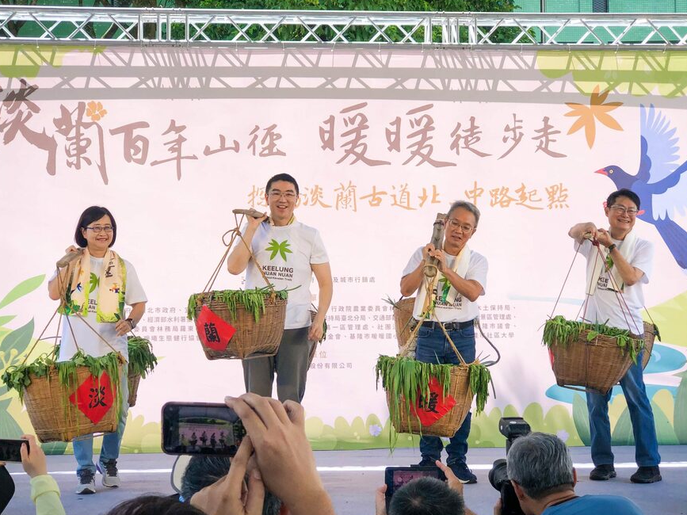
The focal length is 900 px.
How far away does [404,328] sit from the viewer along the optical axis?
4.82 meters

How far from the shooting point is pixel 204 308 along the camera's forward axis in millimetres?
4021

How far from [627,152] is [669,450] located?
5.53 feet

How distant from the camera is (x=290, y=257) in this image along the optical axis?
4408 mm

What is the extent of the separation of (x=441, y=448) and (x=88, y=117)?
8.61ft

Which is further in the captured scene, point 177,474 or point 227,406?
point 177,474

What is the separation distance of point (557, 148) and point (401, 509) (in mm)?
3543

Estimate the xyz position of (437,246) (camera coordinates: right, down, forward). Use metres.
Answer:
(0.44, -0.05, 4.20)

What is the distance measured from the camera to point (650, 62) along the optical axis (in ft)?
16.6

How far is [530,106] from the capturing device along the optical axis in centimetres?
507

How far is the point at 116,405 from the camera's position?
13.0ft

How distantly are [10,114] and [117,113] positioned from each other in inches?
22.9

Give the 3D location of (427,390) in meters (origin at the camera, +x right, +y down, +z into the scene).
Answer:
(0.36, 0.57, 3.84)

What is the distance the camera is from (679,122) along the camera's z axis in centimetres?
508

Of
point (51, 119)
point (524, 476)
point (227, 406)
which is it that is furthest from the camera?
point (51, 119)

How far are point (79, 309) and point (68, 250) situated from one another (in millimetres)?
296

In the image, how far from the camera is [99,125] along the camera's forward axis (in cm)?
499

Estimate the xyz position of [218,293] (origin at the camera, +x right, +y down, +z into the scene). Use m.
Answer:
(-0.56, 0.16, 4.04)

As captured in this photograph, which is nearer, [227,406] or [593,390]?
[227,406]

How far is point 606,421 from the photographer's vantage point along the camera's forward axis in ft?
14.5

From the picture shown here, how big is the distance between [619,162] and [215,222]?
2.31 m

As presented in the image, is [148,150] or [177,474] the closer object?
[177,474]

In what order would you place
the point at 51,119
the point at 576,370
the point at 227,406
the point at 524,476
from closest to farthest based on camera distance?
the point at 227,406 → the point at 524,476 → the point at 576,370 → the point at 51,119
